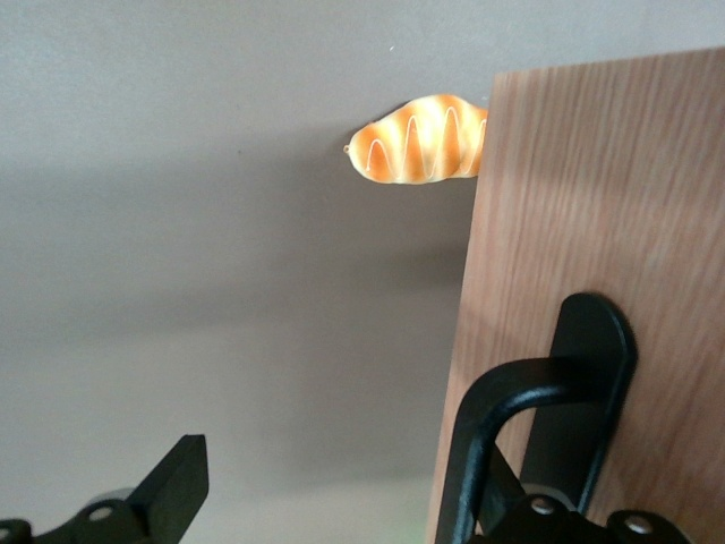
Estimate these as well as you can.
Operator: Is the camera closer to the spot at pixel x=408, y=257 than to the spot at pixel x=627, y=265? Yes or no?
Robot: no
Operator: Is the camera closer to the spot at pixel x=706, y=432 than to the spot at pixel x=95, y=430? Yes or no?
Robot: yes
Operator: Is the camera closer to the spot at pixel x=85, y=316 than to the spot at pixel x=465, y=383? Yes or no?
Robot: no
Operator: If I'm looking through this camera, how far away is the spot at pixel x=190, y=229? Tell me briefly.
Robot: 0.345 meters or so.
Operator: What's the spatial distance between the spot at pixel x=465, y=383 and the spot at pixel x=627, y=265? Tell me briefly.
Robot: ~0.099 meters
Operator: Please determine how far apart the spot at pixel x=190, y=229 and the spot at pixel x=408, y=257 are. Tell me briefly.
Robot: About 0.179 meters, straight-line.
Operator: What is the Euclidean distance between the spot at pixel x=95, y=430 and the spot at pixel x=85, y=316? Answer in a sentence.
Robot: The distance is about 0.116 meters.
